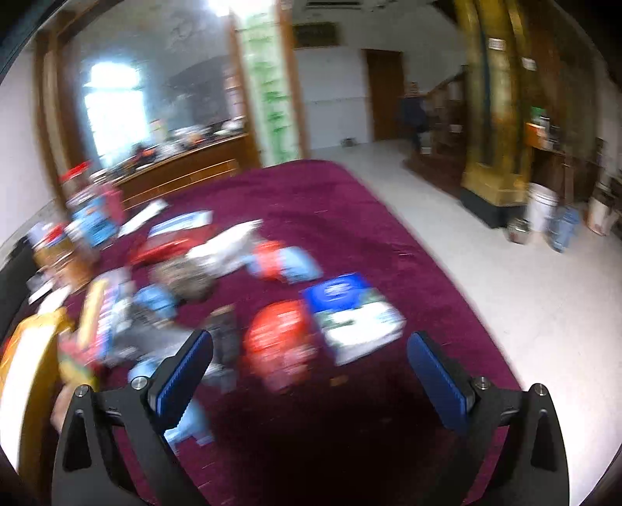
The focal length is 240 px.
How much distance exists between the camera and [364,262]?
269 mm

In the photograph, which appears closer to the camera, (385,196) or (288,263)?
(288,263)

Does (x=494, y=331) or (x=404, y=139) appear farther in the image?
(x=404, y=139)

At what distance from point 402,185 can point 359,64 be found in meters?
2.89

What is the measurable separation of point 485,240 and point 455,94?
2.31m

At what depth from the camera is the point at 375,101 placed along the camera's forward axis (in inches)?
143.57

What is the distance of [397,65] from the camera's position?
3173 millimetres

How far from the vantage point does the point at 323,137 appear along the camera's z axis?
394.9 cm

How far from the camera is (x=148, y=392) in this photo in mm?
60

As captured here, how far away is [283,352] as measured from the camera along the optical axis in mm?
158

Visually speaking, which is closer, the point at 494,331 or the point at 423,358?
the point at 423,358

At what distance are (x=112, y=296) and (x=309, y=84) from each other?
173.68 inches

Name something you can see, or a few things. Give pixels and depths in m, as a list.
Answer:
- maroon cloth [331, 202]: 0.411 m
- packets [279, 343]: 0.164 m

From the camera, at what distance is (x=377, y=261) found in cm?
26.4

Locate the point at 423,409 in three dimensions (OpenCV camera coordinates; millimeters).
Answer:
(80, 104, 132)

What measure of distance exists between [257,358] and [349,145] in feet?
15.17

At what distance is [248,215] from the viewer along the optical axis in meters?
0.43

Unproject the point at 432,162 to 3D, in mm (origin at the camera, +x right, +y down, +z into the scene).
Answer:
(1514, -1230, 2484)
